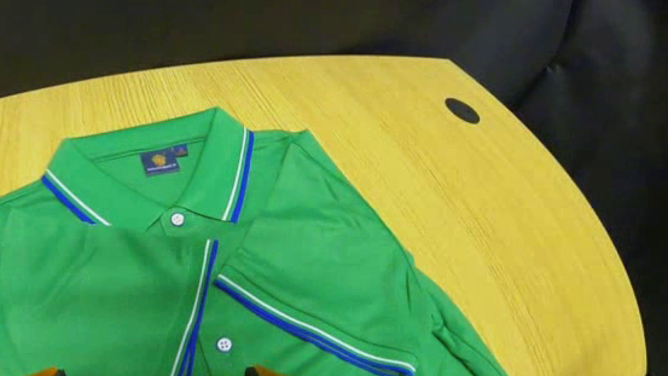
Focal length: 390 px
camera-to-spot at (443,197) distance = 349 mm.
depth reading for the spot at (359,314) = 232 mm.
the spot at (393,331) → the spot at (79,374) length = 190 mm.
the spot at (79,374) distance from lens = 151 mm.
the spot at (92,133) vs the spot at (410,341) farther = The spot at (92,133).
